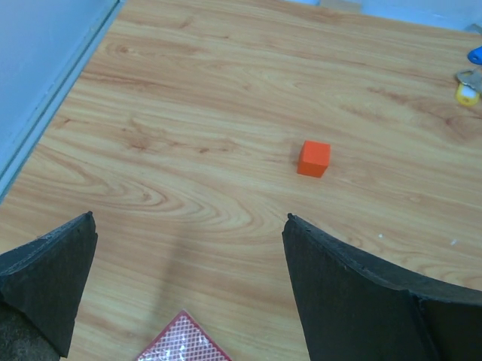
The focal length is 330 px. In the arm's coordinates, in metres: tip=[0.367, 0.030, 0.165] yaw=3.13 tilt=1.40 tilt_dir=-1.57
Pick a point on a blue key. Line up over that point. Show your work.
Blue key: at (480, 56)
Spot straight below the gripper: (197, 289)
Gap right in the image ≈ 0.337 m
Gap up in the image ≈ 0.263 m
Image right, in the arm's axes = (cos(yaw), sin(yaw)) = (cos(3.13), sin(3.13)) = (-1.000, 0.012)
Image up, in the arm's axes = (-sin(yaw), cos(yaw)) = (-0.012, -1.000)
Move = gap right * image right + gap up * image up = 0.337 * (-1.000, 0.012) + 0.263 * (-0.012, -1.000) = (-0.340, -0.259) m
Goal = tip + move = (0.367, 0.030) + (-0.340, -0.259) = (0.027, -0.229) m
Length of the move = sqrt((-0.340)^2 + (-0.259)^2) = 0.427 m
Lined up before the move (within 0.02 m)? 0.427 >= 0.02, so no
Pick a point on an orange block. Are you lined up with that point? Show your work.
Orange block: at (314, 159)
Spot straight below the gripper: (197, 289)
Gap right in the image ≈ 0.111 m
Gap up in the image ≈ 0.111 m
Image right, in the arm's axes = (cos(yaw), sin(yaw)) = (cos(3.13), sin(3.13)) = (-1.000, 0.012)
Image up, in the arm's axes = (-sin(yaw), cos(yaw)) = (-0.012, -1.000)
Move = gap right * image right + gap up * image up = 0.111 * (-1.000, 0.012) + 0.111 * (-0.012, -1.000) = (-0.112, -0.110) m
Goal = tip + move = (0.367, 0.030) + (-0.112, -0.110) = (0.255, -0.080) m
Length of the move = sqrt((-0.112)^2 + (-0.110)^2) = 0.157 m
Lined up (within 0.02 m)? 0.157 >= 0.02, so no
